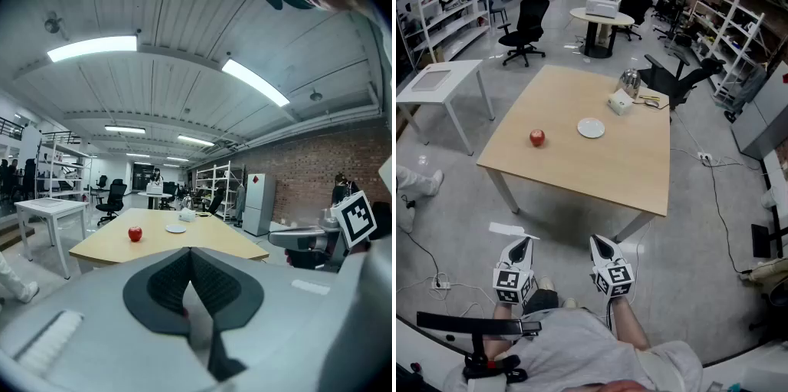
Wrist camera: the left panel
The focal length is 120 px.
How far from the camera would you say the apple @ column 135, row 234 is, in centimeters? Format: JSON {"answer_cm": 55.7}
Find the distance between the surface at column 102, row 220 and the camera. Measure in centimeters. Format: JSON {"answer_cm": 227.5}
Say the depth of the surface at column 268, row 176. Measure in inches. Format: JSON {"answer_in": 99.0}
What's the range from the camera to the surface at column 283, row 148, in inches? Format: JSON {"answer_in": 98.2}
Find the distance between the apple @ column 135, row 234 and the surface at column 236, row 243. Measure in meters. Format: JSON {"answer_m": 0.598}
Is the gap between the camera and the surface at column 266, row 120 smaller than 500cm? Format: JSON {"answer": true}
